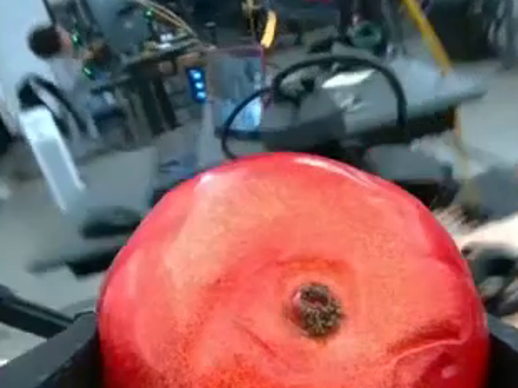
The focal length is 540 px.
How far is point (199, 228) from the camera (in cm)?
9.5
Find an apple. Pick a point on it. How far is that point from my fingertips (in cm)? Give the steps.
Where the fingertips would meet: pixel (295, 335), depth ≈ 10.9 cm
Apple: pixel (294, 340), depth ≈ 8.7 cm
Ahead = object depth − fingertip depth = 8.7 − 10.9 = -2.2 cm
Right of the fingertips ≈ -0.2 cm
Down from the fingertips ≈ -0.3 cm
Straight-line distance = √(ahead² + right² + down²) = √((-2.2)² + (-0.2)² + (-0.3)²) = 2.2 cm
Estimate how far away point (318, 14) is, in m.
0.839
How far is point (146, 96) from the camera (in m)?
3.643
